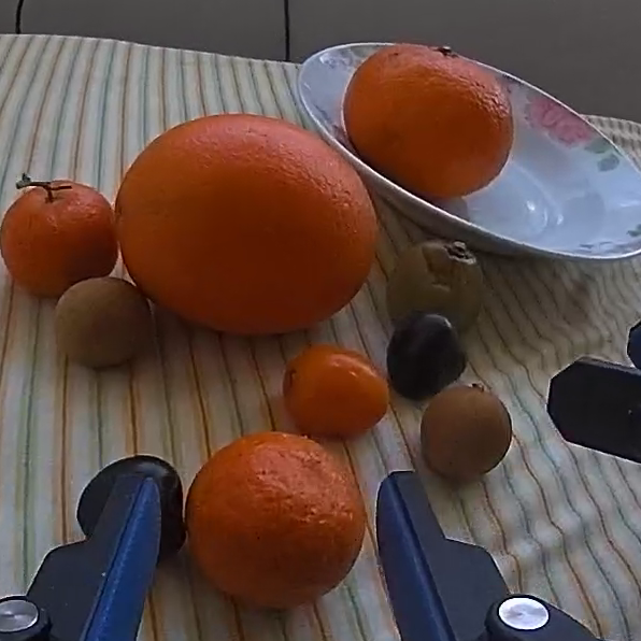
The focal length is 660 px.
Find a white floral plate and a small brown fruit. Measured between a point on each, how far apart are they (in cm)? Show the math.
White floral plate: pixel (565, 198), depth ≈ 29.6 cm
Small brown fruit: pixel (99, 319), depth ≈ 17.3 cm
Gap in the image plane ≈ 19.8 cm
Depth gap = 29.6 - 17.3 = 12.3 cm
Straight-line distance = √(gap in the image plane² + depth gap²) = √(19.8² + 12.3²) = 23.3 cm
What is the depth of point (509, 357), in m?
0.221
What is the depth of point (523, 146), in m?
0.323
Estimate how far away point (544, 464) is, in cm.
18.6
